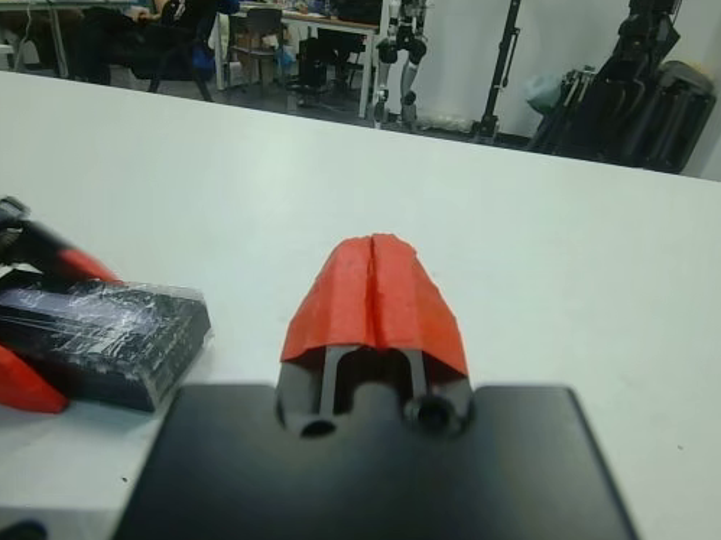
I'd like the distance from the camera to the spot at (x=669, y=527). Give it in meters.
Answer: 0.172 meters.
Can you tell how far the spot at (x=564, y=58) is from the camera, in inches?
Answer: 109.8 inches.
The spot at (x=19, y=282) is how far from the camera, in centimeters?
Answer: 21.0 centimeters.
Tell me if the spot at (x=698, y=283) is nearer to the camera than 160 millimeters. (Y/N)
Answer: N.
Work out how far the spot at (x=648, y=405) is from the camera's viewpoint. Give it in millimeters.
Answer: 230 millimeters.
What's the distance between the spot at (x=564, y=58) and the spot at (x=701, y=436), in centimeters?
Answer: 316.1 centimeters.
